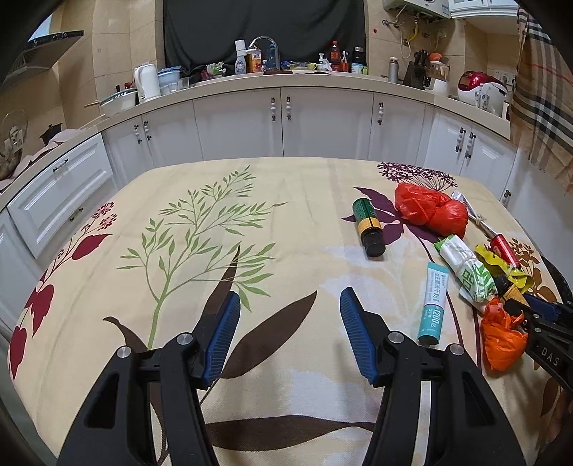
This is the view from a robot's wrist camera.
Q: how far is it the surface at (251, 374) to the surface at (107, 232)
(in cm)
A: 29.0 cm
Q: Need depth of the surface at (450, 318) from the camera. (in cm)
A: 14.0 cm
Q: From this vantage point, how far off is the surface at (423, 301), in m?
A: 0.156 m
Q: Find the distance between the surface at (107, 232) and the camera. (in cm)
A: 24.2 cm
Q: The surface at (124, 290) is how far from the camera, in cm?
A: 16.7 cm
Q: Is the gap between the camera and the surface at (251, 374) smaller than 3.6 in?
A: no
